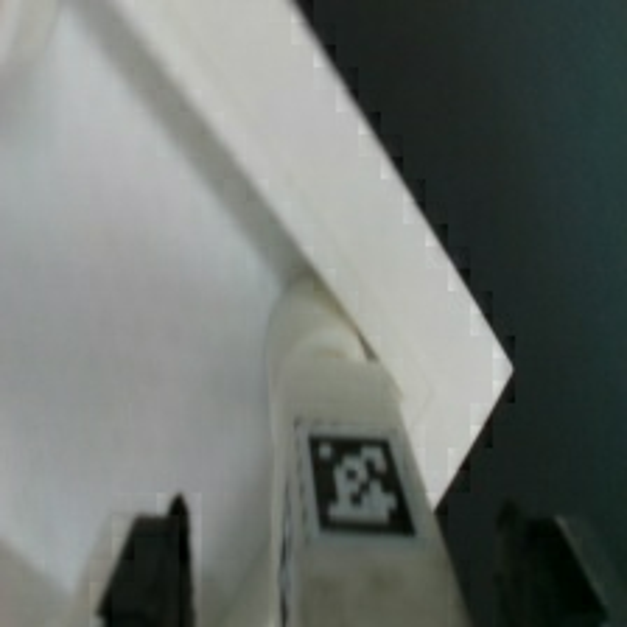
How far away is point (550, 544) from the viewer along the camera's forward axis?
7.8 centimetres

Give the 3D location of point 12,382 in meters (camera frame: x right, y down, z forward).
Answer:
(-0.103, 0.014, 0.149)

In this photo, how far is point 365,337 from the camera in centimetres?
13.8

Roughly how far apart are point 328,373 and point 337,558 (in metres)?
0.040

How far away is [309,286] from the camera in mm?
147

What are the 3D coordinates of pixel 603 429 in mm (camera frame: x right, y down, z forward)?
(127, 30, 197)

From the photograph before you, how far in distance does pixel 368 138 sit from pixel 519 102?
2.74 inches

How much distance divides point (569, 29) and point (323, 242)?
10.0cm

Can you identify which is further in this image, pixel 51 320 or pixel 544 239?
pixel 544 239

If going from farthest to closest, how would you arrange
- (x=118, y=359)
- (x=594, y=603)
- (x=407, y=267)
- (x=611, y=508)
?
(x=611, y=508)
(x=118, y=359)
(x=407, y=267)
(x=594, y=603)

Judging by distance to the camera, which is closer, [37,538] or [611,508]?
[37,538]

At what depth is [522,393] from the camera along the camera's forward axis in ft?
0.608

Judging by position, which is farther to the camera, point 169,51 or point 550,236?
point 550,236

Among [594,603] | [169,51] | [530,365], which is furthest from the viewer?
[530,365]

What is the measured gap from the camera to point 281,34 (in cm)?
11.2

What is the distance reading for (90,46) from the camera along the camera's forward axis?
0.426ft

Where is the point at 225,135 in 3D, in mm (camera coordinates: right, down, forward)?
(-24, -25, 115)

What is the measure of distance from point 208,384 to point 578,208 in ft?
0.474

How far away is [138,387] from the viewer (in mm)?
156

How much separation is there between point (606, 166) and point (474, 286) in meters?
0.055

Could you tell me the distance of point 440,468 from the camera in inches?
5.91

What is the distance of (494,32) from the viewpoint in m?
0.150

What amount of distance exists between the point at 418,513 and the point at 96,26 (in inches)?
4.58
